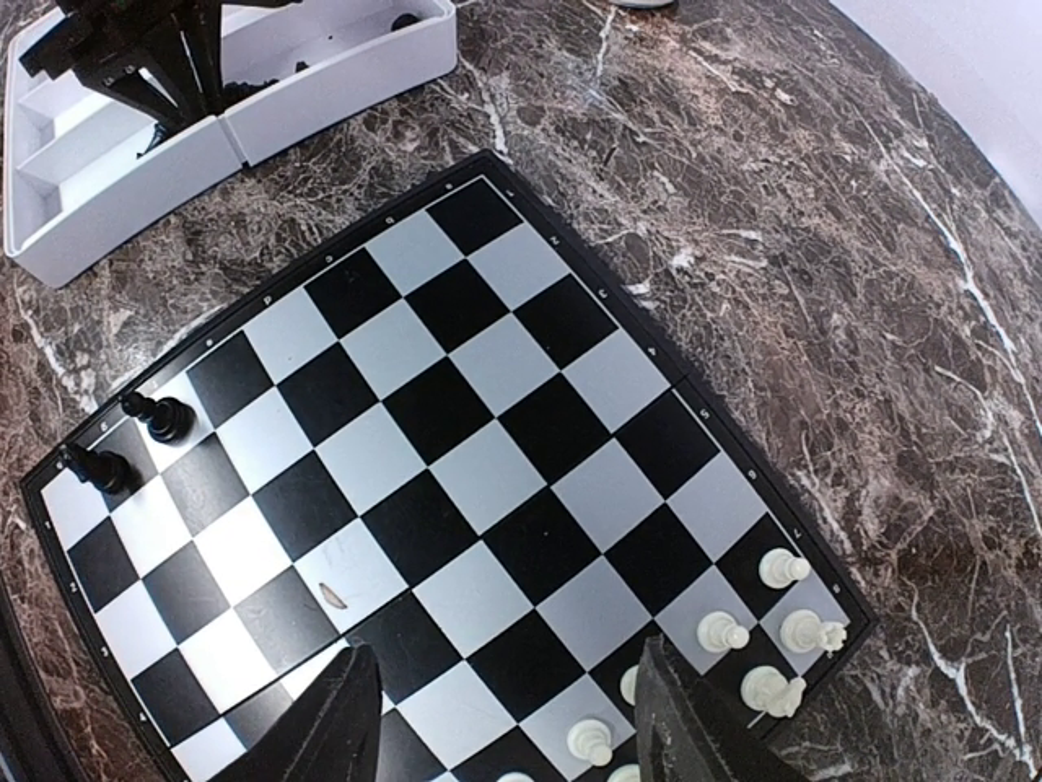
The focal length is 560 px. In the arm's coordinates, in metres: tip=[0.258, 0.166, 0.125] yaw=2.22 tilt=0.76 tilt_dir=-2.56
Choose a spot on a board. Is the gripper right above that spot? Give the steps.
Board: pixel (453, 463)
Going straight down, the gripper lands at: (491, 623)
Error right in the picture ≈ -0.014 m
Error up in the picture ≈ 0.059 m
Picture right, in the arm's axes = (cos(yaw), sin(yaw)) = (cos(2.22), sin(2.22)) = (-0.605, 0.797)
Picture up, in the arm's axes = (-sin(yaw), cos(yaw)) = (-0.797, -0.605)
Move = error right · picture right + error up · picture up = -0.014 · (-0.605, 0.797) + 0.059 · (-0.797, -0.605) = (-0.039, -0.047) m
Target = tip + move = (0.258, 0.166) + (-0.039, -0.047) = (0.219, 0.119) m
Distance to move = √((-0.039)² + (-0.047)²) = 0.061 m
Lined up (within 0.02 m)? 0.061 ≥ 0.02, so no
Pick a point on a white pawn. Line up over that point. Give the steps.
White pawn: pixel (783, 569)
Going straight down, the gripper lands at: (491, 623)
Error right in the picture ≈ 0.108 m
Error up in the picture ≈ 0.015 m
Picture right, in the arm's axes = (cos(yaw), sin(yaw)) = (cos(2.22), sin(2.22)) = (-0.605, 0.797)
Picture up, in the arm's axes = (-sin(yaw), cos(yaw)) = (-0.797, -0.605)
Move = error right · picture right + error up · picture up = 0.108 · (-0.605, 0.797) + 0.015 · (-0.797, -0.605) = (-0.077, 0.077) m
Target = tip + move = (0.258, 0.166) + (-0.077, 0.077) = (0.181, 0.243) m
Distance to move = √((-0.077)² + 0.077²) = 0.109 m
Lined up to begin with (within 0.02 m)? 0.109 ≥ 0.02, so no
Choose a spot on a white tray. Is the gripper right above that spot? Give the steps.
White tray: pixel (114, 196)
Going straight down, the gripper lands at: (491, 623)
Error right in the picture ≈ -0.188 m
Error up in the picture ≈ 0.180 m
Picture right, in the arm's axes = (cos(yaw), sin(yaw)) = (cos(2.22), sin(2.22)) = (-0.605, 0.797)
Picture up, in the arm's axes = (-sin(yaw), cos(yaw)) = (-0.797, -0.605)
Move = error right · picture right + error up · picture up = -0.188 · (-0.605, 0.797) + 0.180 · (-0.797, -0.605) = (-0.030, -0.259) m
Target = tip + move = (0.258, 0.166) + (-0.030, -0.259) = (0.228, -0.093) m
Distance to move = √((-0.030)² + (-0.259)²) = 0.261 m
Lined up (within 0.02 m)? 0.261 ≥ 0.02, so no
